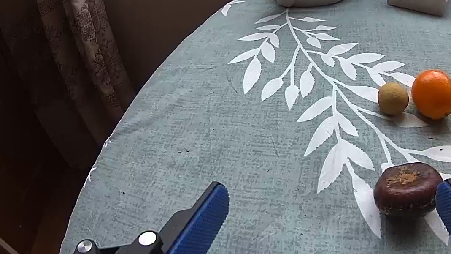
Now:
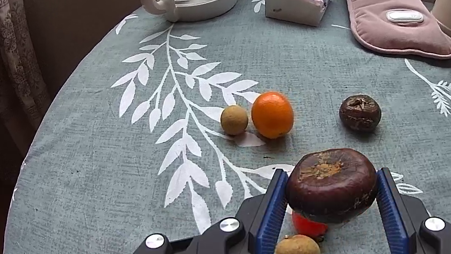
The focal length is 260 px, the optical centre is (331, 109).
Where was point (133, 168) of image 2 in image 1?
[268, 149]
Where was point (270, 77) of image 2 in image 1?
[415, 60]
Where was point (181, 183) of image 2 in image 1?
[337, 165]
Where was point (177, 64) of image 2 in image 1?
[307, 43]
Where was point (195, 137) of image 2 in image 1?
[347, 116]
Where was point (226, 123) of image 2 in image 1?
[387, 100]
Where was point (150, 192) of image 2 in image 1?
[296, 176]
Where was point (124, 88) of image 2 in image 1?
[246, 65]
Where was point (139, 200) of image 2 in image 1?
[281, 184]
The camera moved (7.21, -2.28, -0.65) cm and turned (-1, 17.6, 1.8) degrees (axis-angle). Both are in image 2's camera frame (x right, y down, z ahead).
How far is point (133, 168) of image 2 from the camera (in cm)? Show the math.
Same point in image 1: (268, 149)
Lens distortion: too large to triangulate
Depth by eye ≈ 17.1 cm
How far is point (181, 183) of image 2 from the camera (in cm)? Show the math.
Same point in image 1: (337, 165)
Lens distortion: too large to triangulate
Depth by eye ≈ 17.6 cm
